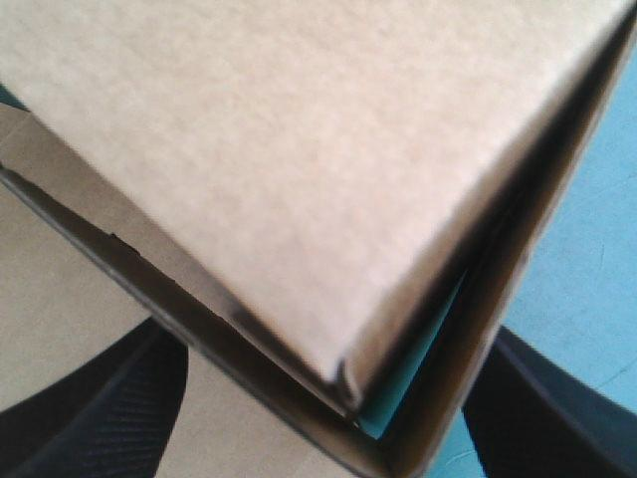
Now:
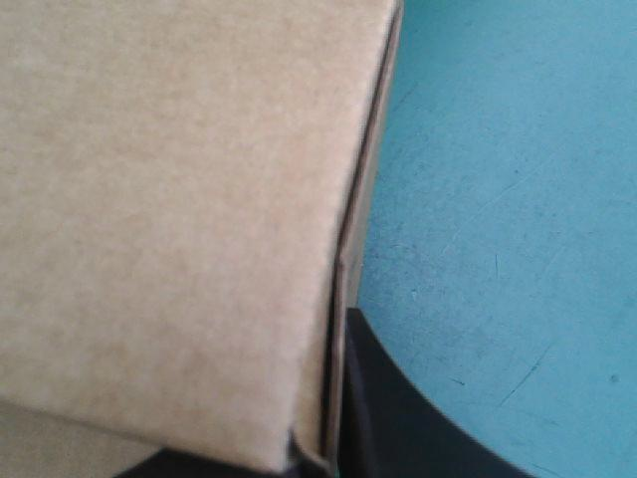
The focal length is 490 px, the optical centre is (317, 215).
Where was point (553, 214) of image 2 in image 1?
out of view
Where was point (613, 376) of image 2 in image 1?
out of view
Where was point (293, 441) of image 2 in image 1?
on the gripper
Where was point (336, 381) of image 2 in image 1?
on the gripper
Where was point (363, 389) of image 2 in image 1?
on the gripper
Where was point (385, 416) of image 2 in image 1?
on the gripper
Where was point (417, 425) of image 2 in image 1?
on the gripper
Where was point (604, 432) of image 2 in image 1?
out of view
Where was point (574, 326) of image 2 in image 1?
out of view
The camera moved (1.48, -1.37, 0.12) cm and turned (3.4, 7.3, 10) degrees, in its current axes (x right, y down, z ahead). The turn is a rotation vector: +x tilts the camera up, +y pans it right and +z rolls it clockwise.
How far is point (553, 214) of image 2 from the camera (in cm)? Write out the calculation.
Same point in image 1: out of view, so can't triangulate
Depth ≈ 27.1 cm
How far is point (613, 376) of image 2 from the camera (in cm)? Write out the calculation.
Same point in image 1: out of view, so can't triangulate
Depth ≈ 24.4 cm
